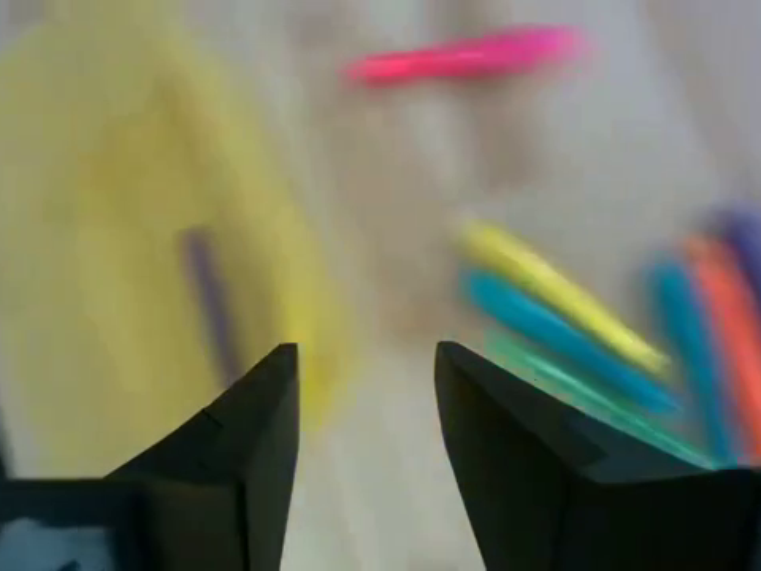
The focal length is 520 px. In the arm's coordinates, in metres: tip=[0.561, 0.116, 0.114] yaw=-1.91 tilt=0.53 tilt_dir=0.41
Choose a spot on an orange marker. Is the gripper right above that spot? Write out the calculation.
Orange marker: at (760, 383)
Spot straight below the gripper: (455, 332)
Error right in the picture ≈ 0.103 m
Error up in the picture ≈ -0.015 m
Picture right, in the arm's axes = (cos(yaw), sin(yaw)) = (cos(-1.91), sin(-1.91)) = (-0.333, -0.943)
Picture up, in the arm's axes = (-sin(yaw), cos(yaw)) = (0.943, -0.333)
Move = error right · picture right + error up · picture up = 0.103 · (-0.333, -0.943) + (-0.015) · (0.943, -0.333) = (-0.048, -0.092) m
Target = tip + move = (0.561, 0.116) + (-0.048, -0.092) = (0.513, 0.024) m
Length of the move = √((-0.048)² + (-0.092)²) = 0.104 m
Lined up (within 0.02 m)? 0.104 ≥ 0.02, so no
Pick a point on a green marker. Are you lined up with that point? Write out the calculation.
Green marker: at (516, 357)
Spot straight below the gripper: (455, 332)
Error right in the picture ≈ 0.024 m
Error up in the picture ≈ -0.010 m
Picture right, in the arm's axes = (cos(yaw), sin(yaw)) = (cos(-1.91), sin(-1.91)) = (-0.333, -0.943)
Picture up, in the arm's axes = (-sin(yaw), cos(yaw)) = (0.943, -0.333)
Move = error right · picture right + error up · picture up = 0.024 · (-0.333, -0.943) + (-0.010) · (0.943, -0.333) = (-0.017, -0.019) m
Target = tip + move = (0.561, 0.116) + (-0.017, -0.019) = (0.544, 0.097) m
Length of the move = √((-0.017)² + (-0.019)²) = 0.025 m
Lined up (within 0.02 m)? 0.025 ≥ 0.02, so no
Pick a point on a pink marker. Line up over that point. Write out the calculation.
Pink marker: at (523, 48)
Spot straight below the gripper: (455, 332)
Error right in the picture ≈ 0.027 m
Error up in the picture ≈ 0.110 m
Picture right, in the arm's axes = (cos(yaw), sin(yaw)) = (cos(-1.91), sin(-1.91)) = (-0.333, -0.943)
Picture up, in the arm's axes = (-sin(yaw), cos(yaw)) = (0.943, -0.333)
Move = error right · picture right + error up · picture up = 0.027 · (-0.333, -0.943) + 0.110 · (0.943, -0.333) = (0.095, -0.062) m
Target = tip + move = (0.561, 0.116) + (0.095, -0.062) = (0.656, 0.054) m
Length of the move = √(0.095² + (-0.062)²) = 0.113 m
Lined up before the move (within 0.02 m)? 0.113 ≥ 0.02, so no
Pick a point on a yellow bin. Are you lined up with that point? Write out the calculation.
Yellow bin: at (94, 156)
Spot straight below the gripper: (455, 332)
Error right in the picture ≈ -0.181 m
Error up in the picture ≈ 0.086 m
Picture right, in the arm's axes = (cos(yaw), sin(yaw)) = (cos(-1.91), sin(-1.91)) = (-0.333, -0.943)
Picture up, in the arm's axes = (-sin(yaw), cos(yaw)) = (0.943, -0.333)
Move = error right · picture right + error up · picture up = -0.181 · (-0.333, -0.943) + 0.086 · (0.943, -0.333) = (0.141, 0.142) m
Target = tip + move = (0.561, 0.116) + (0.141, 0.142) = (0.702, 0.258) m
Length of the move = √(0.141² + 0.142²) = 0.200 m
Lined up (within 0.02 m)? 0.200 ≥ 0.02, so no
